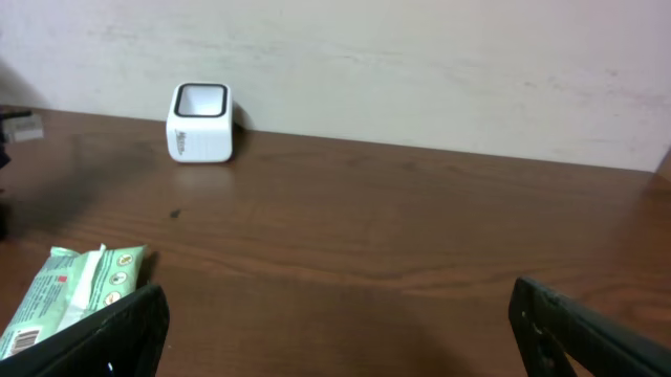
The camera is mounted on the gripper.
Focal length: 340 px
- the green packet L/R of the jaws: left
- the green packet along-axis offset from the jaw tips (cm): 13.6
